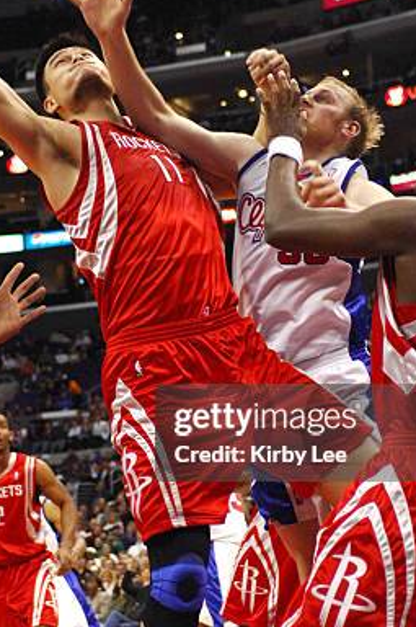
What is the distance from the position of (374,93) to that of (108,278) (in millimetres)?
29305

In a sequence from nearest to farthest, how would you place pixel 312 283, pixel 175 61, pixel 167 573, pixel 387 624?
pixel 387 624
pixel 167 573
pixel 312 283
pixel 175 61

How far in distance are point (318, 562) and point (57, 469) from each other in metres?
23.6

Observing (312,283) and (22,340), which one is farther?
(22,340)

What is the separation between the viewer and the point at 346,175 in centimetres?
495

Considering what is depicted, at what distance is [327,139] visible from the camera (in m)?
5.16

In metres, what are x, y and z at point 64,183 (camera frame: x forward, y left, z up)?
(4.54, 0.49, 0.44)

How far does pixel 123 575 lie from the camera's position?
15188mm

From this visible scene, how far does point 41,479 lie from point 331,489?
4.69 m

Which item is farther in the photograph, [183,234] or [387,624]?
[183,234]

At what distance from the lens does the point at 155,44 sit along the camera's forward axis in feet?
118

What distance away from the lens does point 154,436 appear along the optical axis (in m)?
4.18

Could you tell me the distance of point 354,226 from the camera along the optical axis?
11.5ft

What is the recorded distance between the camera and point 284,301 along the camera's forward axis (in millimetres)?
4993

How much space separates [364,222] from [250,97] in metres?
33.3

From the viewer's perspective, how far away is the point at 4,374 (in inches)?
1367

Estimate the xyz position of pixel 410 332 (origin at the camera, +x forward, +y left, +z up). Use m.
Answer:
(3.55, -0.54, -0.05)

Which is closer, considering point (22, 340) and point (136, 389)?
point (136, 389)

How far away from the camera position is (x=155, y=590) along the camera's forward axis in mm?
3996

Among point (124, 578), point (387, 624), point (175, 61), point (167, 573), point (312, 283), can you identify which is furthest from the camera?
point (175, 61)

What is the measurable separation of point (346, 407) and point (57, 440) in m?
24.3

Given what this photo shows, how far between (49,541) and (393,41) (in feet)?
86.2

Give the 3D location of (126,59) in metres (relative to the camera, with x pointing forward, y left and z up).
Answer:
(4.74, 0.29, 0.90)
